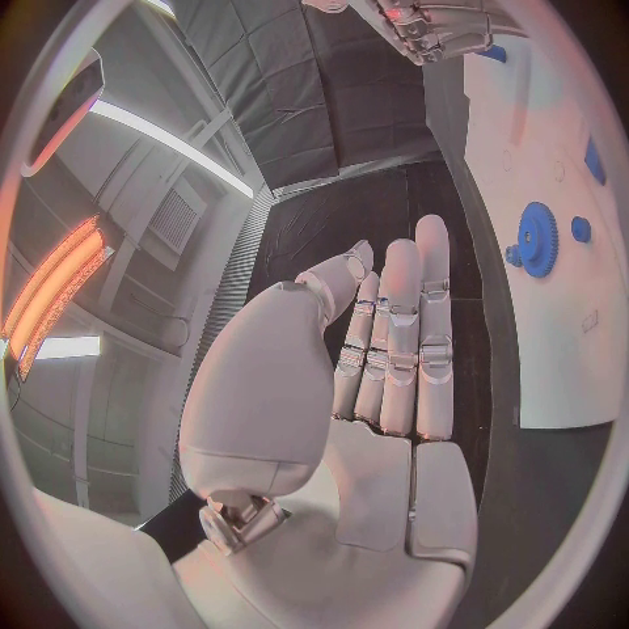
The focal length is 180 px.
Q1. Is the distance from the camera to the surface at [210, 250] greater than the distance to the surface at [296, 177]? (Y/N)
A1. Y

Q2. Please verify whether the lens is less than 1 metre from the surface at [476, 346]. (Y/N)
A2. Y

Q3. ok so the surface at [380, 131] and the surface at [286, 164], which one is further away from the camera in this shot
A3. the surface at [286, 164]

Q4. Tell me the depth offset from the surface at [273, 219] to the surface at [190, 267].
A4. 0.28 metres

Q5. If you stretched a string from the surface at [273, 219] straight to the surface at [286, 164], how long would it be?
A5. 0.37 metres

